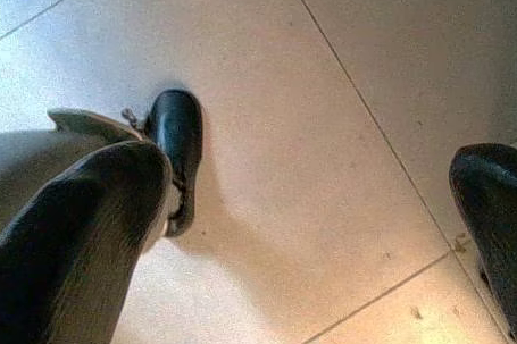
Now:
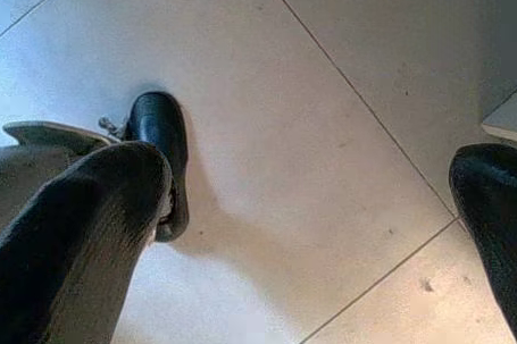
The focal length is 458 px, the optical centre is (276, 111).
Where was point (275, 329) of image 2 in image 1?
[263, 338]
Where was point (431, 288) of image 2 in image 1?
[420, 317]
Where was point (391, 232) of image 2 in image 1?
[388, 255]
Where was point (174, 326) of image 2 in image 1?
[164, 322]
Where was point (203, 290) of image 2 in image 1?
[198, 289]
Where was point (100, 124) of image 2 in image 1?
[123, 114]
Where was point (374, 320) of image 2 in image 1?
[360, 341]
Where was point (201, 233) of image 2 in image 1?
[204, 233]
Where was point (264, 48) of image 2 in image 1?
[288, 61]
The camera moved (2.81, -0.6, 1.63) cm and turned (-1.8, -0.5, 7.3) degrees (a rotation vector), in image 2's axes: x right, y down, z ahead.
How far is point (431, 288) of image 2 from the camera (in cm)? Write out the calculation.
Same point in image 1: (420, 317)
Lens distortion: small
With the camera's turn undone = (420, 317) rotated by (1.8, 0.5, -7.3) degrees = (446, 281)
Shift in x = 446 − 431 = 15 px
Pixels from centre = 446 − 276 = 170 px
Depth = (focal length × move right − pixels from centre × move ahead) / shift = (458 × 2.81 − 170 × 1.63) / 15 = (1286.98 − 277.1) / 15 = 1009.88 / 15 = 67.3 cm
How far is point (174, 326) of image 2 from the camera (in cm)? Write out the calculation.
Same point in image 1: (164, 322)
Lens distortion: small
With the camera's turn undone = (164, 322) rotated by (1.8, 0.5, -7.3) degrees = (196, 316)
Shift in x = 196 − 174 = 22 px
Pixels from centre = 196 − 276 = -80 px
Depth = (focal length × move right − pixels from centre × move ahead) / shift = (458 × 2.81 − (-80) × 1.63) / 22 = (1286.98 − (-130.4)) / 22 = 1417.38 / 22 = 64.4 cm
